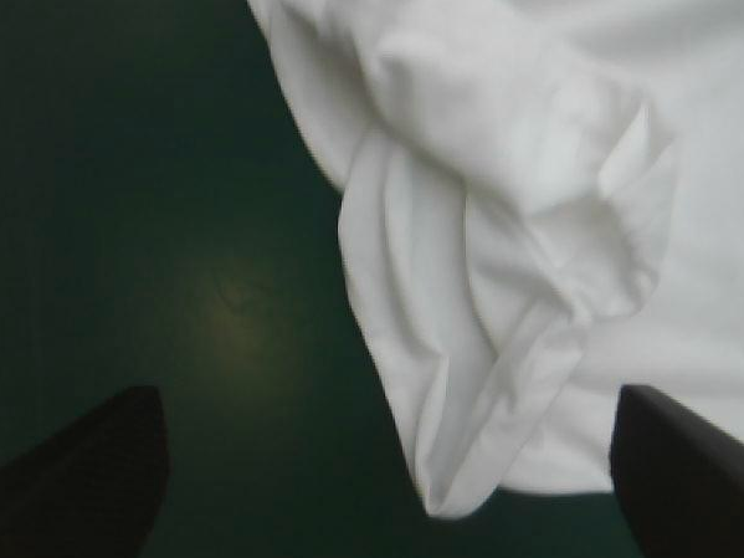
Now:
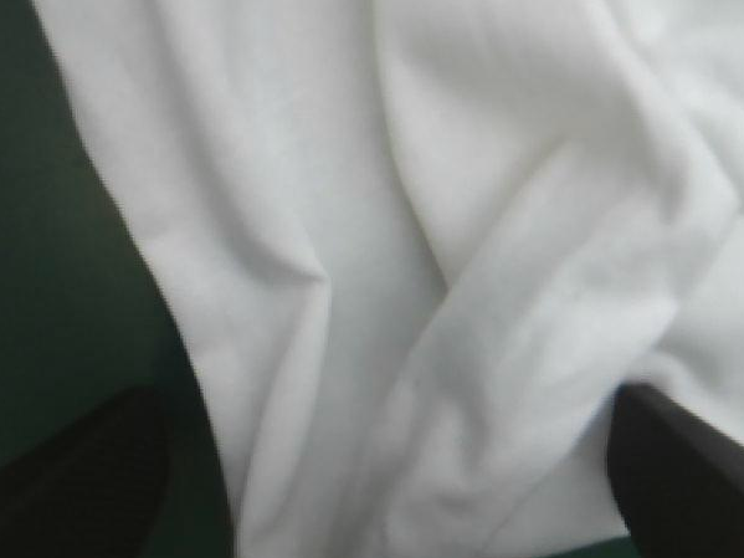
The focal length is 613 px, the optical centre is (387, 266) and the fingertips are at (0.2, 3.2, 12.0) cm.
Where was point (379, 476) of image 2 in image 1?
[476, 426]
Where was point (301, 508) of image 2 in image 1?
[443, 455]
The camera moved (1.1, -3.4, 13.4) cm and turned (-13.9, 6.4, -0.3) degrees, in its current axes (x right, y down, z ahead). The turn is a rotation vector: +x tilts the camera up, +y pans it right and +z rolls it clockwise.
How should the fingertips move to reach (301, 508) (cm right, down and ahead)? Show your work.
Same point in image 1: (443, 455)
Lens distortion: small
With the camera's turn undone = (443, 455) rotated by (13.9, -6.4, 0.3) degrees = (373, 300)
Shift in y = 300 - 508 = -208 px
Pixels from centre = 300 - 266 = 34 px
Depth = (focal length * move down - pixels from centre * move ahead) / shift = (613 * (-3.4) - 34 * 13.4) / (-208) = (-2084.2 - 455.6) / (-208) = -2539.8 / (-208) = 12.2 cm
Right of the camera = (x - centre x) * depth / focal length = (301 - 387) * 12.2 / 613 = -1.7 cm
Down from the camera = (y - centre y) * depth / focal length = (508 - 266) * 12.2 / 613 = 4.8 cm
Offset = (right, down, depth) - fingertips = (-1.7, 4.8, 12.2) - (0.2, 3.2, 12.0) = (-1.9, 1.6, 0.2) cm
Between the fingers? maybe
